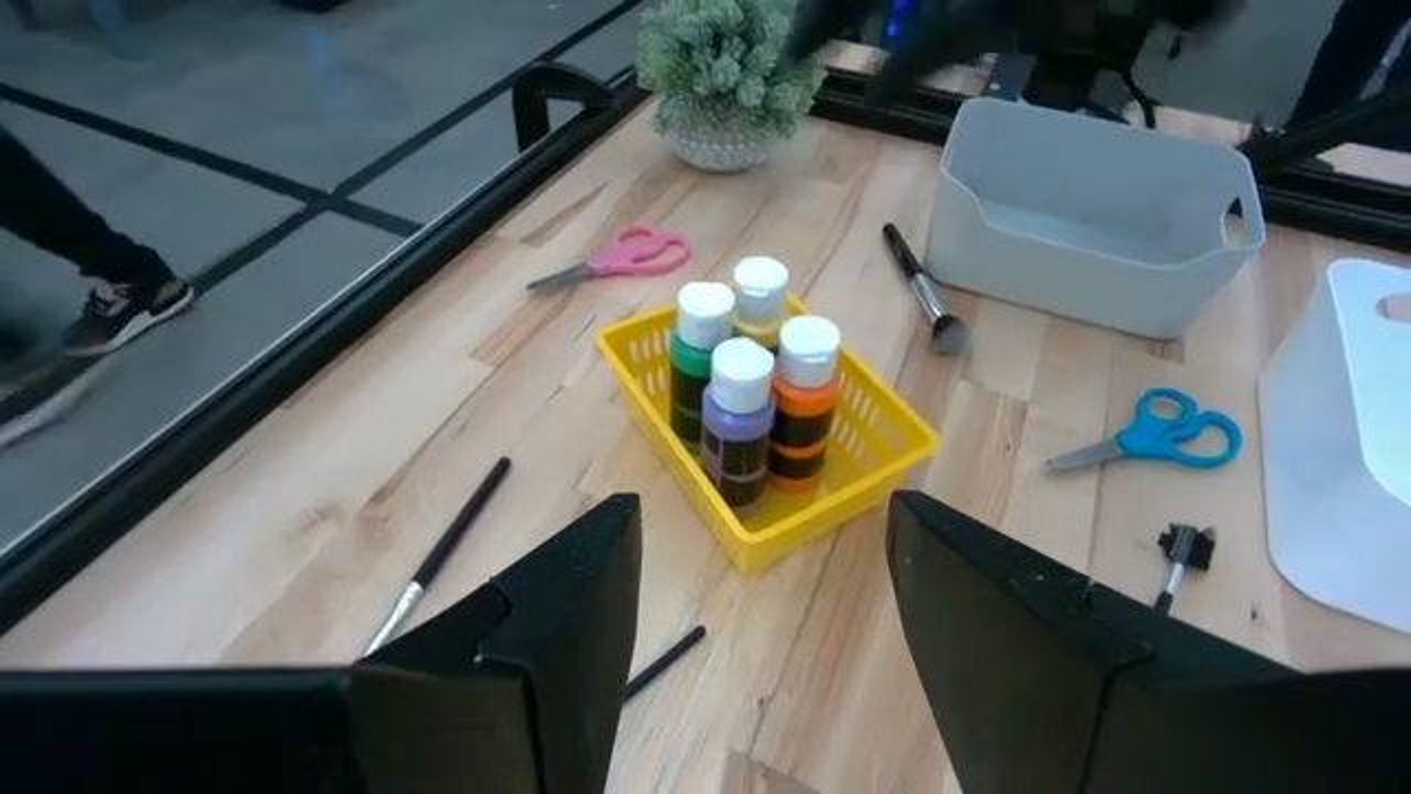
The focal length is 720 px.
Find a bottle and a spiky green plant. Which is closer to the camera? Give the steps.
Bottle: at (737, 411), depth ≈ 31.2 cm
Spiky green plant: at (728, 84), depth ≈ 51.0 cm
Depths: 31.2 < 51.0
Closer to the camera: bottle
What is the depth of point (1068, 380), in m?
0.448
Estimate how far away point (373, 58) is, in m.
2.855
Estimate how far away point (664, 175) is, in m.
0.604
